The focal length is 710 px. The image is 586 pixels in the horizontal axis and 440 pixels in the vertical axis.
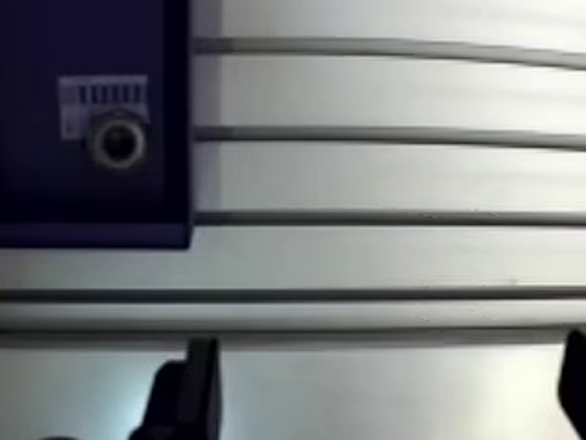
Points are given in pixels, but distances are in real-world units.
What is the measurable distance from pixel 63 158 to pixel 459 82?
22.9 centimetres

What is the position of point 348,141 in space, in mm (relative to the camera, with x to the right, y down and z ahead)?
(32, -45, 404)

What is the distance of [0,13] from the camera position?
35.9cm

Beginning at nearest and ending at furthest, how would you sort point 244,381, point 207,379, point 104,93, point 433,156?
point 207,379, point 104,93, point 433,156, point 244,381

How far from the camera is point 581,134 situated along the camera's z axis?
0.41m

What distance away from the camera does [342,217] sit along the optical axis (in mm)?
422

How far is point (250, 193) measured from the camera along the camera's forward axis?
41.0cm

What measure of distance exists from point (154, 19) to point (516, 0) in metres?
0.20

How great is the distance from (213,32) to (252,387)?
8.61 inches

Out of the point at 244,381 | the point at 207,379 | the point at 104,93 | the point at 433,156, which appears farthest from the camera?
the point at 244,381

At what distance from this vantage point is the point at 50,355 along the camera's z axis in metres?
0.42

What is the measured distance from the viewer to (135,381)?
17.07 inches

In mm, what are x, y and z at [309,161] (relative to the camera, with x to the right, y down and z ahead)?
(9, -33, 405)

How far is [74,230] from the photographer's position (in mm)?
381

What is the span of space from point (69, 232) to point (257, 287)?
0.389 feet

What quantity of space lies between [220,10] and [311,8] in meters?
0.05

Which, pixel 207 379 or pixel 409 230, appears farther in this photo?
pixel 409 230

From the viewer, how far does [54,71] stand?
372 mm

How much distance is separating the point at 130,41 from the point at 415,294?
0.747 ft

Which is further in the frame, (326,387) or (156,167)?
(326,387)

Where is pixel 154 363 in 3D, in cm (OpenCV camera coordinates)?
(-8.6, 8.9, 42.9)

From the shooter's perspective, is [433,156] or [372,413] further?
[372,413]

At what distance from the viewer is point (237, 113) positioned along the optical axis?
15.50 inches
